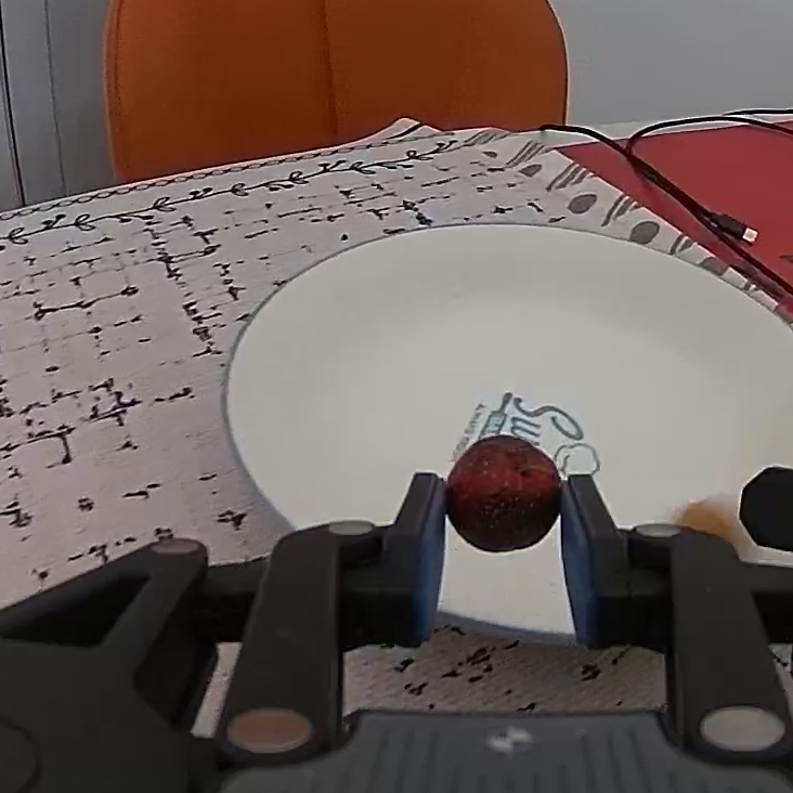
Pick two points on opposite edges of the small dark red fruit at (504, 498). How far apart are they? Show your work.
Real span: about 2.2 cm
Endpoints: (504, 436), (504, 550)
Span in pixels = 550 - 436 = 114 px
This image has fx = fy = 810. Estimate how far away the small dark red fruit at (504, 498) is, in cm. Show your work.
Distance from the camera = focal length * real span / span in pixels = 810 * 2.2 / 114 = 15.6 cm
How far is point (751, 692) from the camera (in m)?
0.064
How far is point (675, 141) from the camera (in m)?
0.594
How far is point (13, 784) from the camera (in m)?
0.045
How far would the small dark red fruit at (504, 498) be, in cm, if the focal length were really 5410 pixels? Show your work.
Distance from the camera = focal length * real span / span in pixels = 5410 * 2.2 / 114 = 104.4 cm
